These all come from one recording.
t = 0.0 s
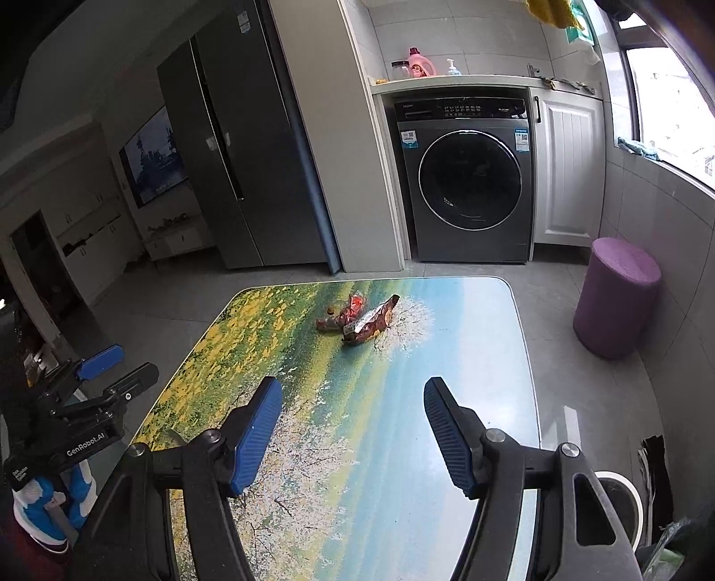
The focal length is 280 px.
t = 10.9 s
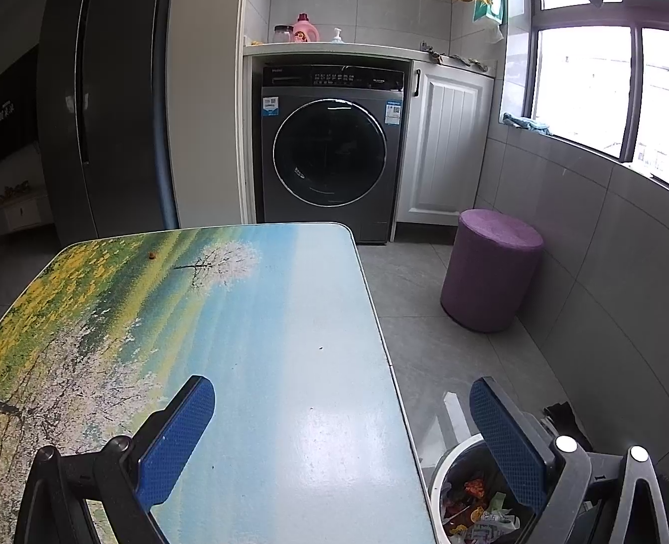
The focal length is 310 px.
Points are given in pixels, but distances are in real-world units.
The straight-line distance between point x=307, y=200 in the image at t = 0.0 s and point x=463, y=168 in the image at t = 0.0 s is 0.78 m.
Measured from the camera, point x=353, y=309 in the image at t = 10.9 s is 0.32 m away.
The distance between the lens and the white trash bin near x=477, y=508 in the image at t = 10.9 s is 0.39 m.
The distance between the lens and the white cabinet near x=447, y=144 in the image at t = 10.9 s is 1.26 m.
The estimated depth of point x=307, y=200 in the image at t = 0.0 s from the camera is 1.31 m.
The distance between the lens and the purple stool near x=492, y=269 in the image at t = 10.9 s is 0.85 m.
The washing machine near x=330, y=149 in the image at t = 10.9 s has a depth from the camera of 1.22 m.
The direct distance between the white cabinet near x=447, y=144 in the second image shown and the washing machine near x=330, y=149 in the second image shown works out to 0.54 m.
